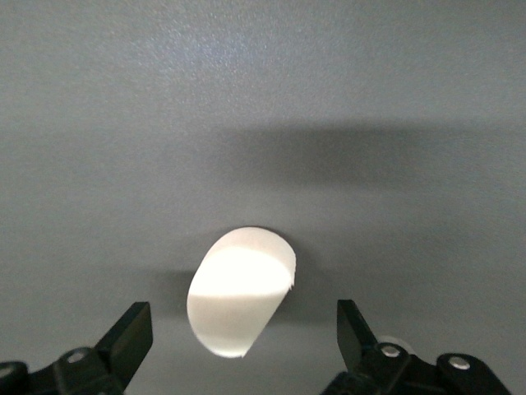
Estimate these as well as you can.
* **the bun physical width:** 4 centimetres
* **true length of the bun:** 6 centimetres
